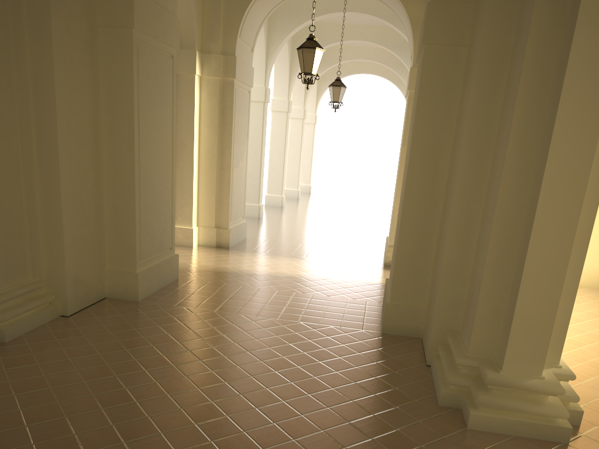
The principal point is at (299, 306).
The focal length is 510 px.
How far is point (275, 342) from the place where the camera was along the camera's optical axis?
6.29m

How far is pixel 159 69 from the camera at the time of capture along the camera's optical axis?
23.9 ft

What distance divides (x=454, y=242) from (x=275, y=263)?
17.8ft

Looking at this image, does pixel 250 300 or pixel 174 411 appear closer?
pixel 174 411

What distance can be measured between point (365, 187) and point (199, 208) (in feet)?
85.6

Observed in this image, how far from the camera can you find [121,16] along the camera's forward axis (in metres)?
6.37

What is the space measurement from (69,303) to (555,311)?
220 inches

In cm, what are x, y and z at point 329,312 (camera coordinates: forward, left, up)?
(765, -45, -9)

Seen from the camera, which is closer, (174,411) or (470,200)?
(174,411)

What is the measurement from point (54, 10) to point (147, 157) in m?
2.06

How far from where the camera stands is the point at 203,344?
605 cm

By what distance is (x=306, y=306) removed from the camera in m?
7.84

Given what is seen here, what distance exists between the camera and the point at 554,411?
4514 mm

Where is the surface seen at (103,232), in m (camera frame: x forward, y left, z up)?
(7.17, 2.75, 1.03)

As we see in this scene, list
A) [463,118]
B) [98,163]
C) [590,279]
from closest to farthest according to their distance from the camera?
[463,118] → [98,163] → [590,279]

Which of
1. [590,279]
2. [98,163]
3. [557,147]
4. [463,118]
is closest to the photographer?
[557,147]

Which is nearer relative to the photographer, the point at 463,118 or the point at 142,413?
the point at 142,413

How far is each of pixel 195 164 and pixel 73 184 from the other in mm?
4910

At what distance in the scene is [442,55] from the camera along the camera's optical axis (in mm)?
5943

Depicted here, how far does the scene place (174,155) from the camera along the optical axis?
813cm

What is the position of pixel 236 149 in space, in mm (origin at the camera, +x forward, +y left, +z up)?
(11402, 1413, 3492)

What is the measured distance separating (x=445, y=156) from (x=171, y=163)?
423 cm

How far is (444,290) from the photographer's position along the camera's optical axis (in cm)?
570
